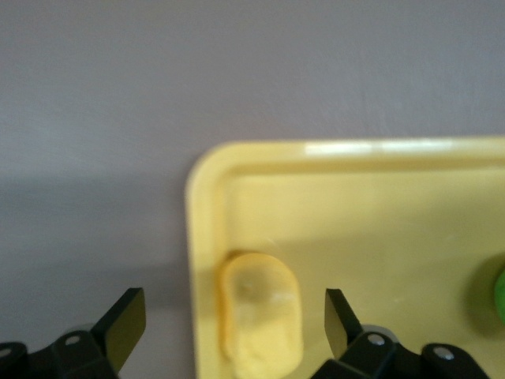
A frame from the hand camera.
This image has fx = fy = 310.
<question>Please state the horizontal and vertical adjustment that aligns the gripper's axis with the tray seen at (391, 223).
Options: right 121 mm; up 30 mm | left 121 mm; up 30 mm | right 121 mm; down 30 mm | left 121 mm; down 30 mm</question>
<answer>right 121 mm; up 30 mm</answer>
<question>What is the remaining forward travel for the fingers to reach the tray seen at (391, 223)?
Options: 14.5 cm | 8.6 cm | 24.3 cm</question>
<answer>8.6 cm</answer>
